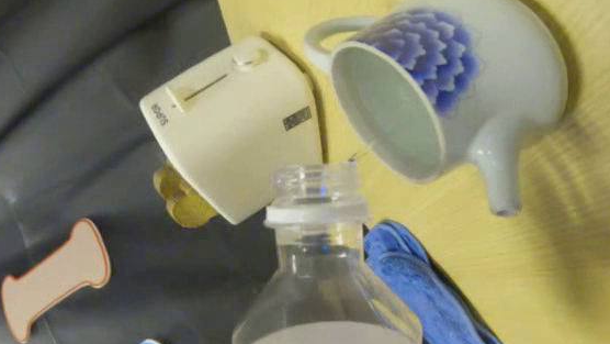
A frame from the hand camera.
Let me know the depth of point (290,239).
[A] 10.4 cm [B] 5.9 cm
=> A
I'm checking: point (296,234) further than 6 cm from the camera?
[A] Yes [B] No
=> A
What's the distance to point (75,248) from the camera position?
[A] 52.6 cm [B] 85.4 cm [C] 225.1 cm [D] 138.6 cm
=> A
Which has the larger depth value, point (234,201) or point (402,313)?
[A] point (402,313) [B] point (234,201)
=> B
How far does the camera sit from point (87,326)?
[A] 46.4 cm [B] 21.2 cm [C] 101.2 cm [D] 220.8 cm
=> A
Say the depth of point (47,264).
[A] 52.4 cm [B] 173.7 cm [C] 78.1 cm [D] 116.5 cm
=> A
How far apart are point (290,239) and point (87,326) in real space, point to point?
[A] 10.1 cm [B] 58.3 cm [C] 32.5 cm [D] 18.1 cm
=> B
